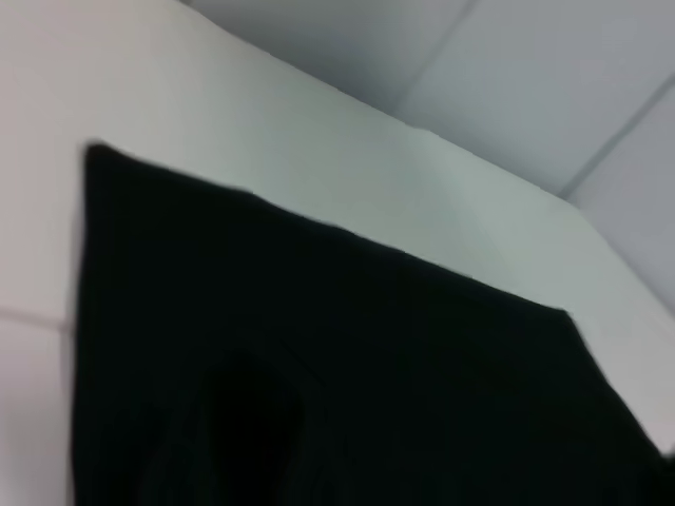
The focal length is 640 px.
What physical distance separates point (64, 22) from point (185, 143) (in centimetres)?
16.2

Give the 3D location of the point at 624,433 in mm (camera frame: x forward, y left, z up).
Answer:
(564, -256, -155)

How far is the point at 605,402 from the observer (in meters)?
0.59

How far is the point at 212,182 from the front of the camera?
1.594 ft

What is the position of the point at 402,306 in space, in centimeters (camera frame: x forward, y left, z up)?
(51.2, -5.7, -4.0)

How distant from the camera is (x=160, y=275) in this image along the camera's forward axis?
372 mm

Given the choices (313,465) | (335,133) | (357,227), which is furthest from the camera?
(335,133)

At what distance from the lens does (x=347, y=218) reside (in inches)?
22.80

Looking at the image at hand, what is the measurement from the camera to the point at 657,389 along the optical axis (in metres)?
0.71

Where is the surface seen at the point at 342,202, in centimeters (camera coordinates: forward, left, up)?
(59.7, -1.1, 5.0)

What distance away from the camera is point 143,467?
0.895ft

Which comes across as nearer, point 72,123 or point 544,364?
point 72,123

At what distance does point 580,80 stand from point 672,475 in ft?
2.23

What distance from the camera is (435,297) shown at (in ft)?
1.83

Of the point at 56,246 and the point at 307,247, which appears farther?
the point at 307,247

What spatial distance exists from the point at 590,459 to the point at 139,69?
0.49 metres

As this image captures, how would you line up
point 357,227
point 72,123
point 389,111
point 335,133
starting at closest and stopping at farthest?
point 72,123 → point 357,227 → point 335,133 → point 389,111

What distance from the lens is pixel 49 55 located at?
1.633 feet

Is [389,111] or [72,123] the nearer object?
[72,123]

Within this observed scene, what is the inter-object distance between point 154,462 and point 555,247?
737mm

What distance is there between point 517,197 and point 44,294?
0.81 meters

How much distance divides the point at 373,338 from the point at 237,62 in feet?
1.35

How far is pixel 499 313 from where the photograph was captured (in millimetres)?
610
